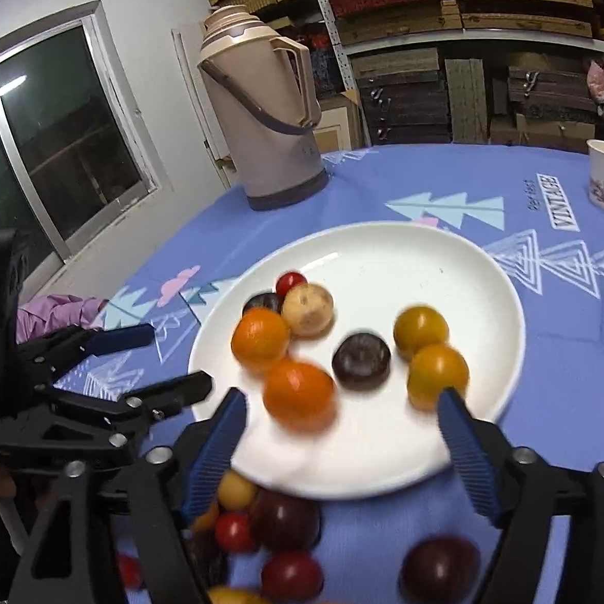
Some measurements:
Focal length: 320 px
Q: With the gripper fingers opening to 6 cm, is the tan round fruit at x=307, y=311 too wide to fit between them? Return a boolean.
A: False
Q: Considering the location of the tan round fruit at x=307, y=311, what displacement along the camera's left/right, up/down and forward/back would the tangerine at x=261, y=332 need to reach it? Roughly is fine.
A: Right 3 cm, up 1 cm and forward 3 cm
